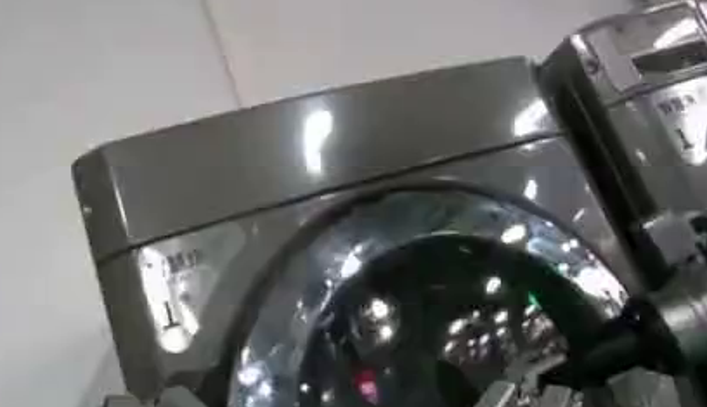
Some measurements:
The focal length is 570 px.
- Compared with pixel [191, 297], is pixel [233, 125] closer to the camera? Yes or no?
- no
- Distance, pixel [233, 125] to the dryer door seen at [444, 316] (centimeters)? Roughly is fine.
- approx. 36 centimetres
- What's the range from the camera to the dryer door seen at [444, 316] (centimeters)? Roughly is fine.
- approx. 71 centimetres
